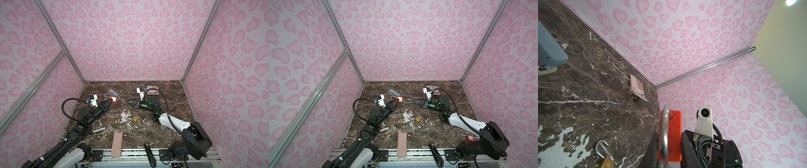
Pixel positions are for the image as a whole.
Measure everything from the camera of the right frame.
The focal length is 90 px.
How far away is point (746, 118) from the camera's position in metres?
0.69

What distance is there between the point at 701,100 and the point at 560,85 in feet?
2.70

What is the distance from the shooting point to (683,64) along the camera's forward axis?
32.15 inches

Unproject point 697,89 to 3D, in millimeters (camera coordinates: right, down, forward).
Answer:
(265, 44, 872)

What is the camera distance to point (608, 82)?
1.307 ft

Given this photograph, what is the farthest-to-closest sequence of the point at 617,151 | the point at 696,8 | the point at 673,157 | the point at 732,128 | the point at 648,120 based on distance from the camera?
1. the point at 732,128
2. the point at 648,120
3. the point at 696,8
4. the point at 617,151
5. the point at 673,157

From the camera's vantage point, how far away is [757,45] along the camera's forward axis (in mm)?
777

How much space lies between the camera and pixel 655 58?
689 mm

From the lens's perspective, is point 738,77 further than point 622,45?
Yes

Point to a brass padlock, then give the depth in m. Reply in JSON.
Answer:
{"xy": [605, 161], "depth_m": 0.270}

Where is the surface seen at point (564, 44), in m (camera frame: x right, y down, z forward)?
(-0.317, -0.114, 0.285)

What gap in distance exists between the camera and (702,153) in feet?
0.59

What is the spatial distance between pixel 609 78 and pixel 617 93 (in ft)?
0.23

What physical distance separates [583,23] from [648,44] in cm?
29.8

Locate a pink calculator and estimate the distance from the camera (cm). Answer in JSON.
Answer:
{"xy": [637, 87], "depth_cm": 56.2}

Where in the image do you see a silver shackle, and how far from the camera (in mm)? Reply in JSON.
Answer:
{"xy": [664, 131], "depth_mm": 77}

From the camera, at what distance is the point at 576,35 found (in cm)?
33.0

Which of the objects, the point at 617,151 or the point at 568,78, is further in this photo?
the point at 617,151

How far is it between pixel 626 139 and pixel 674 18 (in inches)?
22.96

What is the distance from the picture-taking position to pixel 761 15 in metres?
0.61
